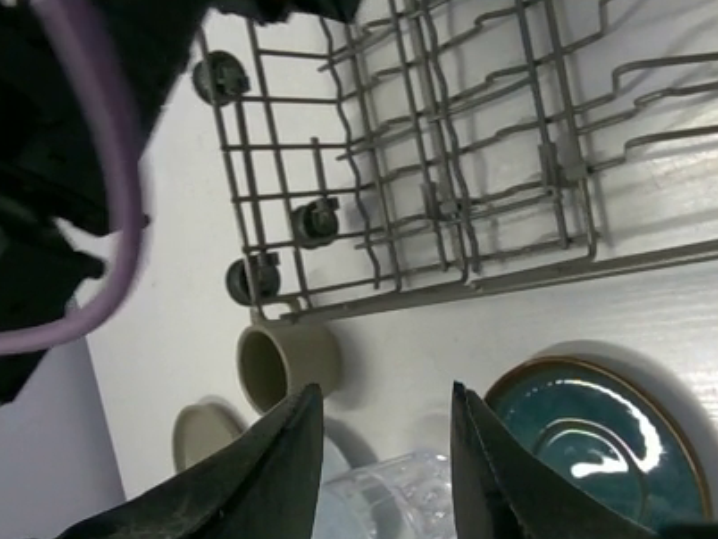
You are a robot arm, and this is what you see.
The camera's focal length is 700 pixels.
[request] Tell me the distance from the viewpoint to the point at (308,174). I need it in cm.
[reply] Approximately 50.3 cm.
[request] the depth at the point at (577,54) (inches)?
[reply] Roughly 13.1 in from the viewpoint.
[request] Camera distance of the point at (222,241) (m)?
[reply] I'd say 0.609 m.
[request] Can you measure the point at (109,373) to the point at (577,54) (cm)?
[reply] Just about 68.9 cm.
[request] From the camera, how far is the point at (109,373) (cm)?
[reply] It's 84.6 cm away.
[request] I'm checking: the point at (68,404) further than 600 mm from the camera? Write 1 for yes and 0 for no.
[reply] 1
